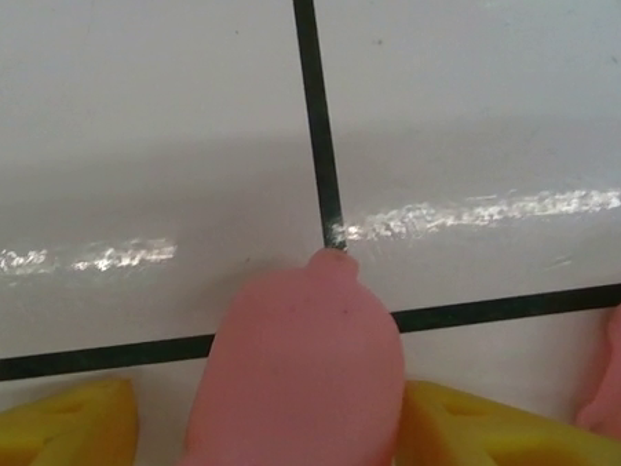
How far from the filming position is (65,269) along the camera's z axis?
0.09 metres

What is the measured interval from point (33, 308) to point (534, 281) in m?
0.09

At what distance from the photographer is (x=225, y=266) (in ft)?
0.32

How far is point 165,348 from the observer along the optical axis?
9.5 centimetres

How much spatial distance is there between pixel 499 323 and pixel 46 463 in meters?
0.08

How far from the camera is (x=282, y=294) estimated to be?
81 mm

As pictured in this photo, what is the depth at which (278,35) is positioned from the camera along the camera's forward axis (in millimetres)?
100

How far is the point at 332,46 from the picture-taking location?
101mm

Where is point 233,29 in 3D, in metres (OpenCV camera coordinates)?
(-0.014, -0.038, 0.099)

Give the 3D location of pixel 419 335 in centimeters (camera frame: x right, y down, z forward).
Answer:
(1.9, 1.8, 10.0)

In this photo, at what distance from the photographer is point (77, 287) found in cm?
9.4

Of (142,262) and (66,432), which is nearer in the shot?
(66,432)

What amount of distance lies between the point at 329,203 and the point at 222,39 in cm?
3.6

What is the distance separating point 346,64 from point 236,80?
2.1 cm

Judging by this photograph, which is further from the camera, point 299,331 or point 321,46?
point 321,46

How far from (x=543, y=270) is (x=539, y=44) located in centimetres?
4.2

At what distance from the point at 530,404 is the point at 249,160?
0.217 ft

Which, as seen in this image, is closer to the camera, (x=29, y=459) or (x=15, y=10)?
(x=29, y=459)

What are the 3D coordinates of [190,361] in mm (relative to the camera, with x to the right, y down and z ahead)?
(-21, 23, 95)

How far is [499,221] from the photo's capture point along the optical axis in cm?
10.3

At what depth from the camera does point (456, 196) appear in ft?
0.34
